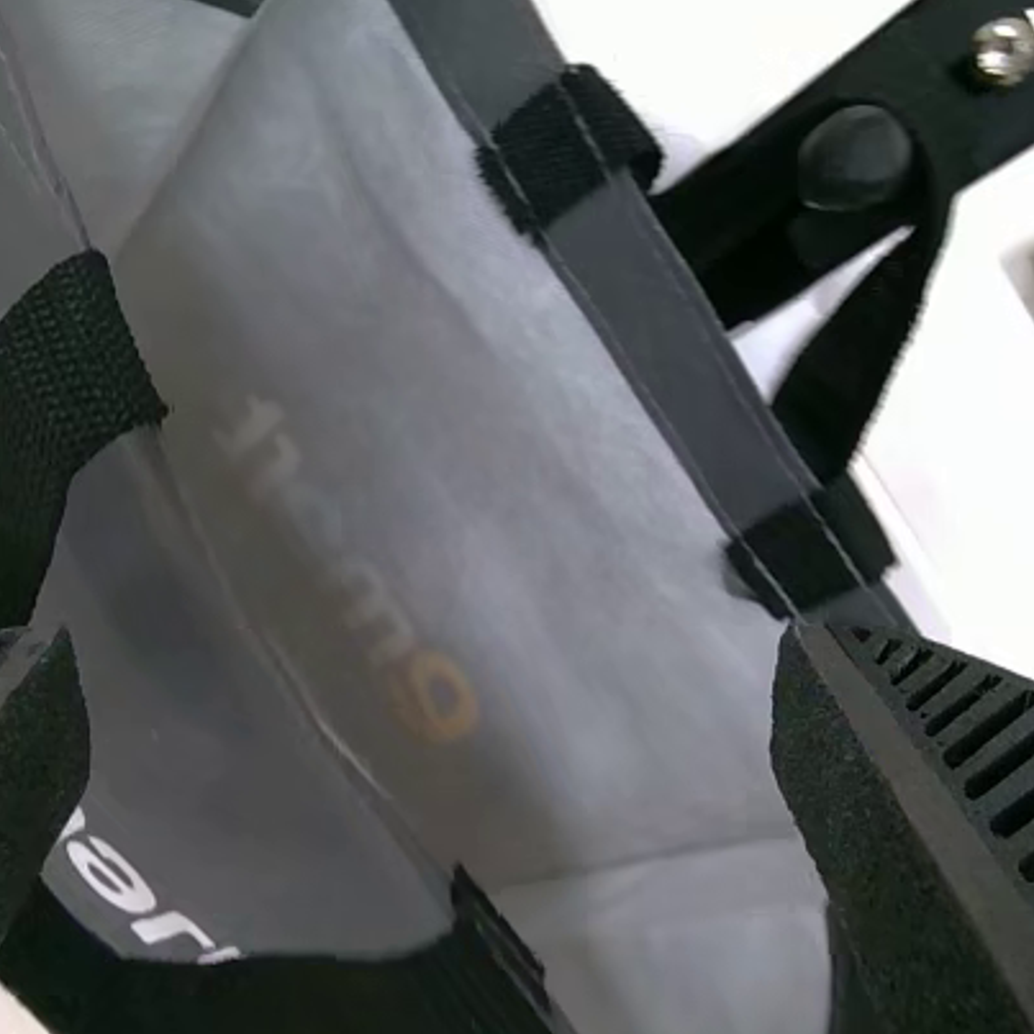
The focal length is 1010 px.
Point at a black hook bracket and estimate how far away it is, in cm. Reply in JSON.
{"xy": [858, 175], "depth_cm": 21.9}
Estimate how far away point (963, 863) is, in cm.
7.5
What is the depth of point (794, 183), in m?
0.228
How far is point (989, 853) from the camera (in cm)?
7.6
